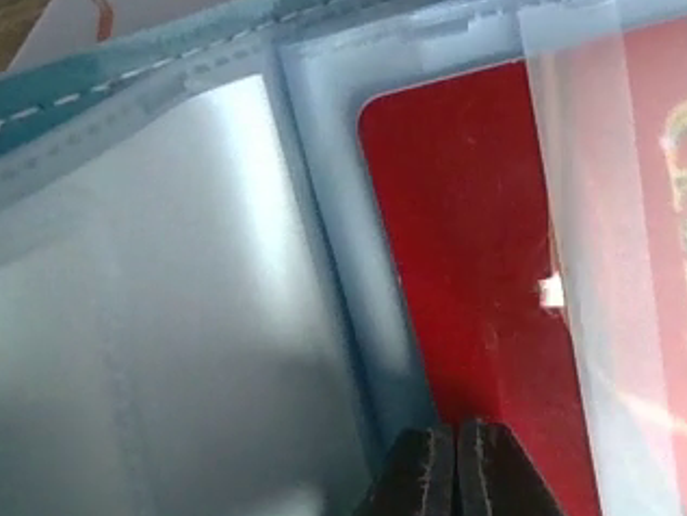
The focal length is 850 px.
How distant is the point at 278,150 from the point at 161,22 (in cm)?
1.7

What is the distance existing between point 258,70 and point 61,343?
30 millimetres

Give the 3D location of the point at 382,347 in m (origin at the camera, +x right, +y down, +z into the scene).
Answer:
(0.004, 0.009, 0.088)

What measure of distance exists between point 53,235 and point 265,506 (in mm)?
35

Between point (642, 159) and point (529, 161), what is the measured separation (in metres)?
0.01

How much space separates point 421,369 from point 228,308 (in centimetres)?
2.1

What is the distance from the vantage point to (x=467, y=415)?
93mm

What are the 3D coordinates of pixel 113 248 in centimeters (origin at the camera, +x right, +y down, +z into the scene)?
(-2.0, -0.1, 7.9)

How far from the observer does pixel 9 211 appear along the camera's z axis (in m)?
0.07

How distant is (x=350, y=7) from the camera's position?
81mm

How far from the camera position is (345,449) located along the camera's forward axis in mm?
93

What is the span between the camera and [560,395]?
0.09 m

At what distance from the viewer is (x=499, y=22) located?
7.6 centimetres

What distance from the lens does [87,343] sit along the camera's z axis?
8.1 cm

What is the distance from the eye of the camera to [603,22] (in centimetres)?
7.6

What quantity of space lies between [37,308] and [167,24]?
28 millimetres

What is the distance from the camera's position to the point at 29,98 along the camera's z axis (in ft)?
0.24

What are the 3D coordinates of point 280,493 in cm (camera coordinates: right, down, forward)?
(-0.6, 2.4, 9.2)
